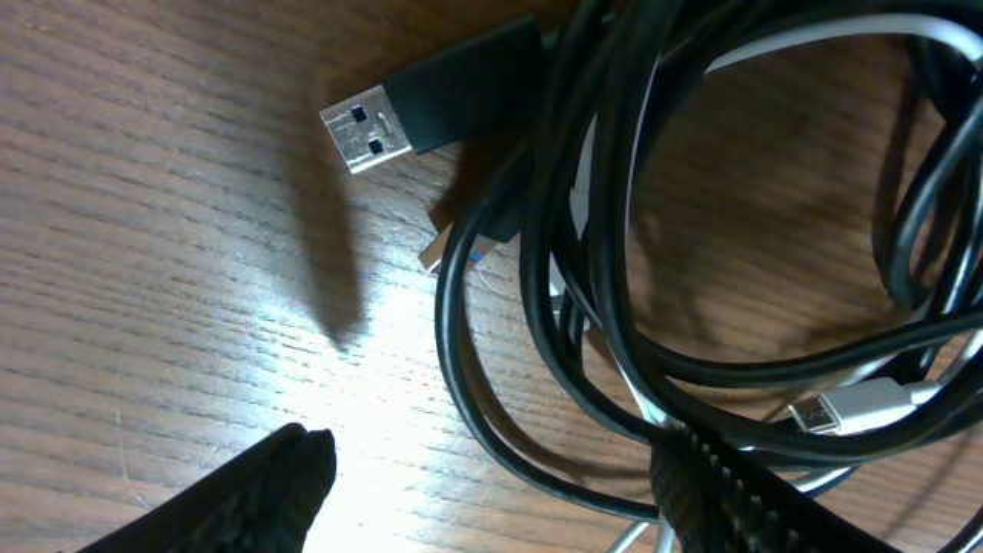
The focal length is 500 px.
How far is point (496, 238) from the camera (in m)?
0.100
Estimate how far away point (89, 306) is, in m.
0.101
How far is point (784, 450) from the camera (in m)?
0.097
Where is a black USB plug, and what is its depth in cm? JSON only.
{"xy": [415, 112], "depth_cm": 8.8}
